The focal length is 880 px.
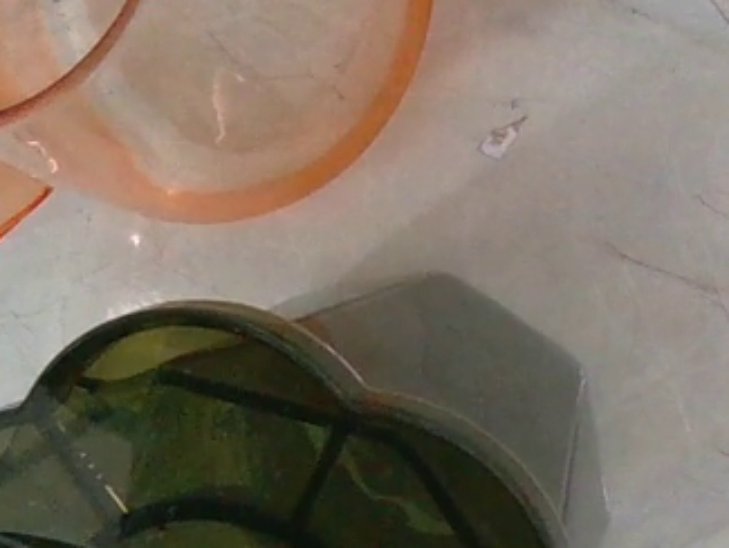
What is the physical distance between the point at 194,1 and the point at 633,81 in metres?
0.100

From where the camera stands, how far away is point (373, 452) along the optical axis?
103mm

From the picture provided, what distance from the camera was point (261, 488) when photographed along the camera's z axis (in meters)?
0.105

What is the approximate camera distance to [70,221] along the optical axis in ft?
0.742

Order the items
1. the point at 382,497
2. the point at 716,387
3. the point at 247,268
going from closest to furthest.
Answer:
the point at 382,497
the point at 716,387
the point at 247,268

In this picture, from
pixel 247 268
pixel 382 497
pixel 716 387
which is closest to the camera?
pixel 382 497

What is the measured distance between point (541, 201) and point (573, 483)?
0.065 metres

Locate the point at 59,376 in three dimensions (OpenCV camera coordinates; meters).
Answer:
(-0.037, 0.013, 0.114)

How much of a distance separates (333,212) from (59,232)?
7.0cm

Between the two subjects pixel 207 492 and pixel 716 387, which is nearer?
pixel 207 492

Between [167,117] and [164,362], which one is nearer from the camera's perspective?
[164,362]

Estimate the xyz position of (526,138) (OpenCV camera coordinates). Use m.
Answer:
(0.035, -0.029, 0.192)

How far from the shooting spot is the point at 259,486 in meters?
0.105

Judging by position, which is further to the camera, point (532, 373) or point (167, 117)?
point (167, 117)

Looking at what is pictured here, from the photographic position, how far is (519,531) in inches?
3.92

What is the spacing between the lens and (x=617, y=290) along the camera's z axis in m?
0.188

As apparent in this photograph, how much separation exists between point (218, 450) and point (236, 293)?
4.35 inches

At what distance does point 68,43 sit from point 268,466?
5.89 inches

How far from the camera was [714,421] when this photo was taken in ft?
0.604

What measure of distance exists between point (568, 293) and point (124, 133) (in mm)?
110

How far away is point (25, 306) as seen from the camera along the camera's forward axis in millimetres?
232

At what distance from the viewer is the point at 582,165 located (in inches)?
7.42

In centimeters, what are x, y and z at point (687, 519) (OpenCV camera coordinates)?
(7.3, 5.5, 18.8)
